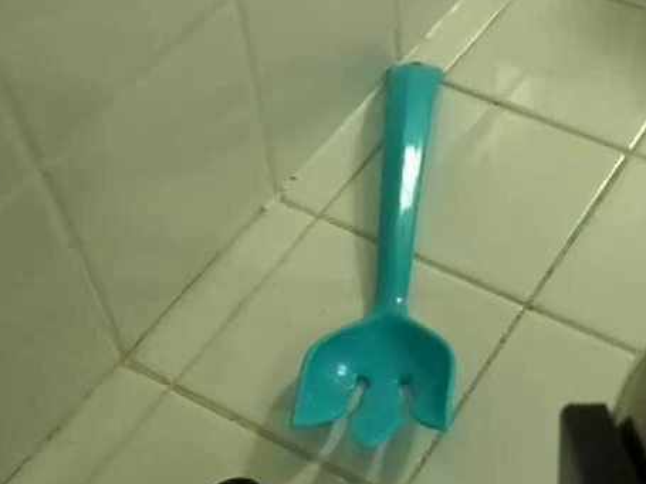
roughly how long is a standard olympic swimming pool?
50 metres

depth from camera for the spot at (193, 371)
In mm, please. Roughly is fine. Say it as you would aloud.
Four hundred fifty-one millimetres

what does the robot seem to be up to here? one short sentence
It seems to be moving in to pick up the plastic tool.

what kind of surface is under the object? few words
pale square tiles with grout lines

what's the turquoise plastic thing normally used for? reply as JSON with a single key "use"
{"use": "digging or raking, e.g. sand or soil"}

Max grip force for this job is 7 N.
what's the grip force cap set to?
The grip force is capped at 7 N.

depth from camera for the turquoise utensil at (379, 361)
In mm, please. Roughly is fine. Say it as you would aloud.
Four hundred thirty-six millimetres

